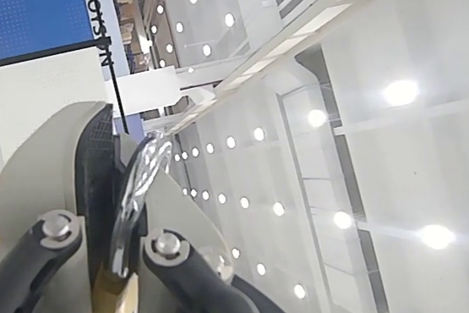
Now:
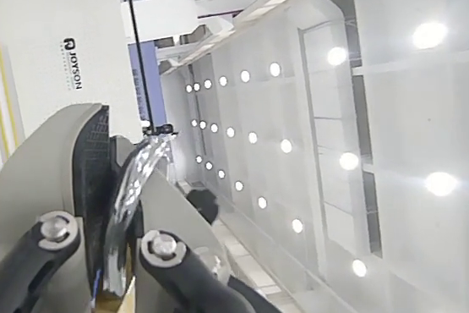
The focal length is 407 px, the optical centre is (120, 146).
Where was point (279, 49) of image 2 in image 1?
[261, 115]
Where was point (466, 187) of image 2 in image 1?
[463, 239]
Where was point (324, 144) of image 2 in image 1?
[316, 204]
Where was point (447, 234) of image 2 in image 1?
[451, 288]
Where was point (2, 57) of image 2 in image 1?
out of view
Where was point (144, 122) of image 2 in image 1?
hidden
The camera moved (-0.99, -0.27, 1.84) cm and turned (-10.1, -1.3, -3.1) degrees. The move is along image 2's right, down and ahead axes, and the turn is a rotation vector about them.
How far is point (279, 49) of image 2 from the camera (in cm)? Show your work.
Same point in image 1: (261, 115)
Lens distortion: small
Corrected for the turn = (261, 115) rotated by (10.1, 1.3, 3.1) degrees = (279, 49)
Disparity in x = 279 - 279 = 0 px, too small to triangulate
Estimated depth ~ 883.4 cm
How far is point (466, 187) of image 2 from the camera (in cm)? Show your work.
Same point in image 1: (463, 239)
Lens distortion: too large to triangulate
Estimated depth ~ 592.7 cm
